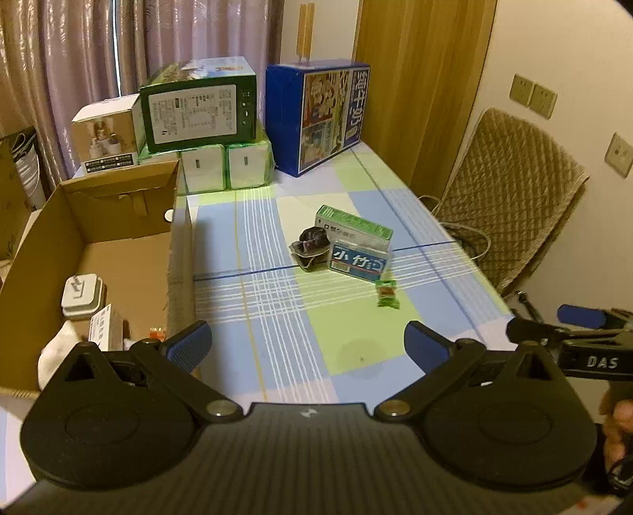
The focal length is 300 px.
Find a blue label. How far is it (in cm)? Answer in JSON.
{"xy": [357, 263], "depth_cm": 41.0}
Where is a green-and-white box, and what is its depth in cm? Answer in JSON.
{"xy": [341, 226], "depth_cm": 42.7}
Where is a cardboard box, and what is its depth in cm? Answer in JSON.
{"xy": [315, 102], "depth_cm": 53.2}
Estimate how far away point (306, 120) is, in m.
0.541
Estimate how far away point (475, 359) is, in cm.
7.7
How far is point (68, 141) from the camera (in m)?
1.119
